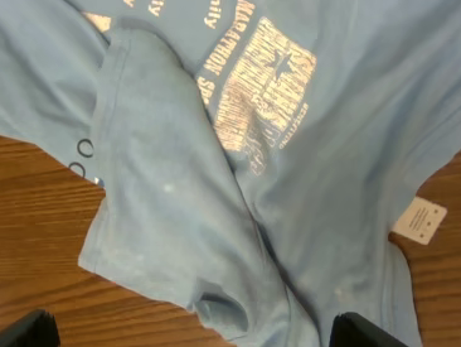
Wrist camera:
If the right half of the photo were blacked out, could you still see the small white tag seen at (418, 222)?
No
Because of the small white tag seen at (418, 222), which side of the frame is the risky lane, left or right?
Right
